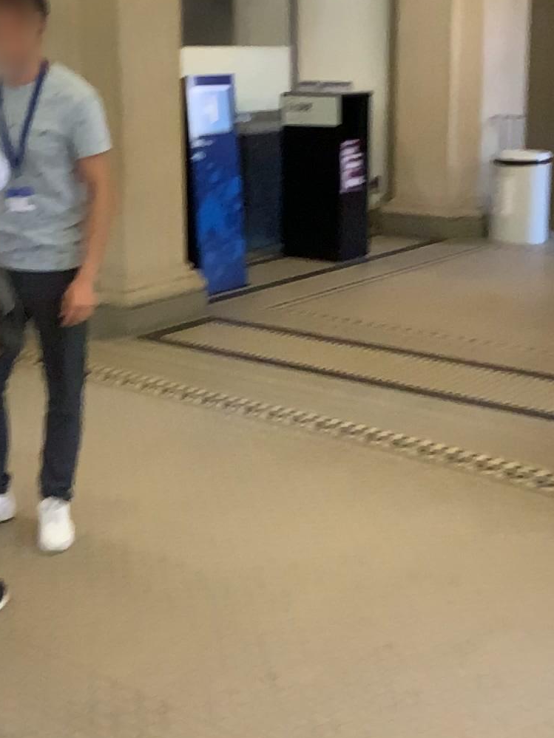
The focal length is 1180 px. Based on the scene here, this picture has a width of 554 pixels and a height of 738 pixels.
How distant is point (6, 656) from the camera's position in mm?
3075

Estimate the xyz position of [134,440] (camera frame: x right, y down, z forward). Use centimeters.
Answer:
(-57, 29, 473)

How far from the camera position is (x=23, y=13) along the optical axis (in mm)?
3316

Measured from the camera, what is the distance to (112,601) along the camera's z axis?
3391mm

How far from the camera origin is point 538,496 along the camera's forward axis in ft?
13.7

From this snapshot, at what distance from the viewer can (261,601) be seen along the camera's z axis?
3408 millimetres

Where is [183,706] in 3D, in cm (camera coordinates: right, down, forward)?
(-22, 80, 287)

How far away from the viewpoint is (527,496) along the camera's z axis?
418cm

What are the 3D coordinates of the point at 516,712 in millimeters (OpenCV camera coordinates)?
(558, 798, 2874)

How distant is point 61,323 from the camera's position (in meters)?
3.58

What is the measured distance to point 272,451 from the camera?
15.1 feet

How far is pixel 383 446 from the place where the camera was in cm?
462
